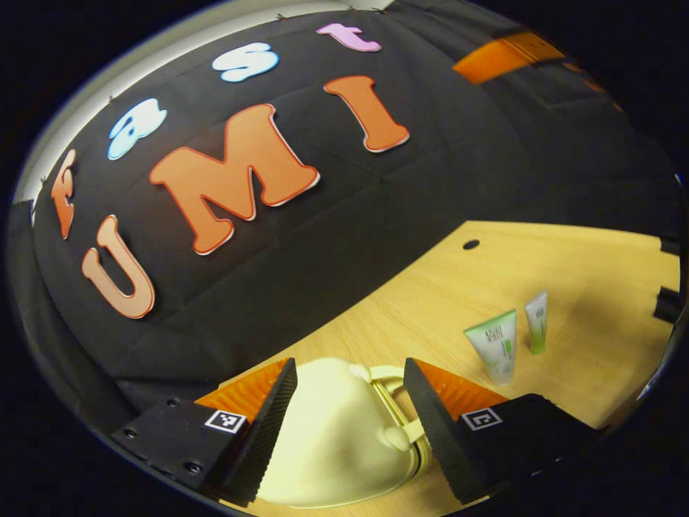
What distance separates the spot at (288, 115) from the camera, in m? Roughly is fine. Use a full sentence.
The spot at (288, 115) has a depth from the camera of 0.44 m.

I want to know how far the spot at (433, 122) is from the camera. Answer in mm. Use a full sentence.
The camera is separated from the spot at (433, 122) by 529 mm.

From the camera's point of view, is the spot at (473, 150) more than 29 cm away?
yes

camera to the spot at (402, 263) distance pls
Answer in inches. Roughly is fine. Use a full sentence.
In camera coordinates, the spot at (402, 263) has a depth of 24 in.

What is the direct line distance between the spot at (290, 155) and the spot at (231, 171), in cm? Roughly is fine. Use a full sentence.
In the real scene, the spot at (290, 155) and the spot at (231, 171) are separated by 14 cm, point to point.

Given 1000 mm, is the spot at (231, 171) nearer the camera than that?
yes

